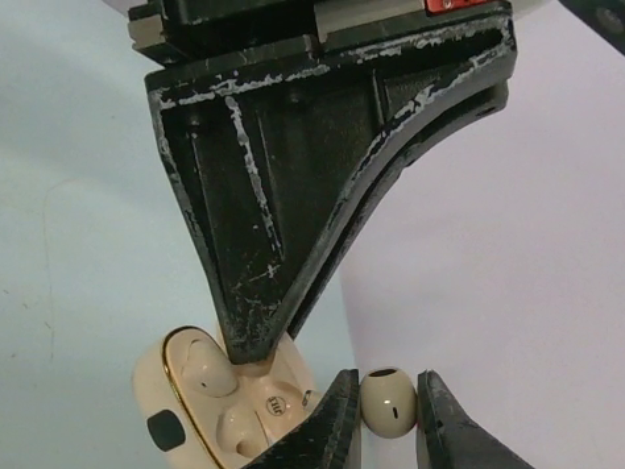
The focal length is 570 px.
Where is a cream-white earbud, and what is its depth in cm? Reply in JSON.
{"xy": [385, 385], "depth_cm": 14.4}
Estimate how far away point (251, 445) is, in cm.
18.1
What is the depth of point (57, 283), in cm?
42.9
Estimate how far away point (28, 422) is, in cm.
37.7
